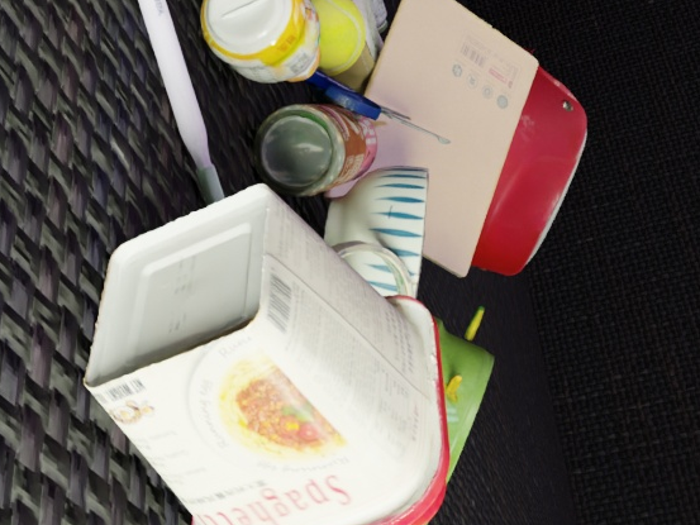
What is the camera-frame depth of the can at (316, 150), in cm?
77.4
